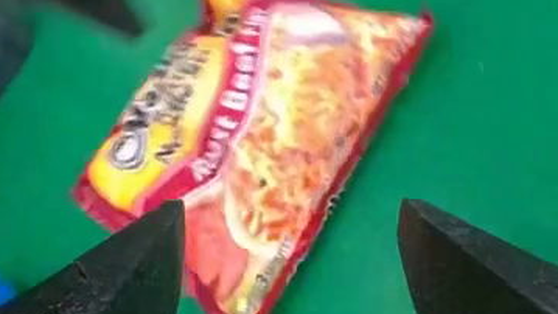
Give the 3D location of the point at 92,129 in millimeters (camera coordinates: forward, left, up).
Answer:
(309, 114, 17)

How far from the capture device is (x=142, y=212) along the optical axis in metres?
0.216

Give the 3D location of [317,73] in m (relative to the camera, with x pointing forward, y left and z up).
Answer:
(0.189, -0.014, 0.031)

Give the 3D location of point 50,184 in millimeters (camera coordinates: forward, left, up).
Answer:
(314, 142, -17)

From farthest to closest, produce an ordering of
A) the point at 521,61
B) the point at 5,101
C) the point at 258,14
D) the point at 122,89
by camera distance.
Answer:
the point at 5,101 → the point at 122,89 → the point at 258,14 → the point at 521,61

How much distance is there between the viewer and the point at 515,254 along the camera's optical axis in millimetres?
84

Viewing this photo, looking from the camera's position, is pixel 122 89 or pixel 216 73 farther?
pixel 122 89

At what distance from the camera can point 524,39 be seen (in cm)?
18.7

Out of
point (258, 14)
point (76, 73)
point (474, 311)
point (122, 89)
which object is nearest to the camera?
point (474, 311)

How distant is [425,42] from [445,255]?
13.5 centimetres

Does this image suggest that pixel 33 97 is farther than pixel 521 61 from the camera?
Yes

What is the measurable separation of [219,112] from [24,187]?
194 millimetres

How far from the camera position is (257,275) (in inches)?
7.43

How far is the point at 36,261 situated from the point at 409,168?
22.4cm

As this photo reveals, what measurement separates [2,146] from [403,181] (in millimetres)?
298

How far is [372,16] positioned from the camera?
0.633 ft

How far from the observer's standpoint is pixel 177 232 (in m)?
0.093

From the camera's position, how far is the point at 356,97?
7.31 inches

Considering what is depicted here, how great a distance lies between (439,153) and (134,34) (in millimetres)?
132

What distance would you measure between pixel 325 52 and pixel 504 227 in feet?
0.281

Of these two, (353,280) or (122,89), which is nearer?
(353,280)

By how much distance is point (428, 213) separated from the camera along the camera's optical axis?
4.07 inches

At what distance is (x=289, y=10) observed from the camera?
20.0 cm
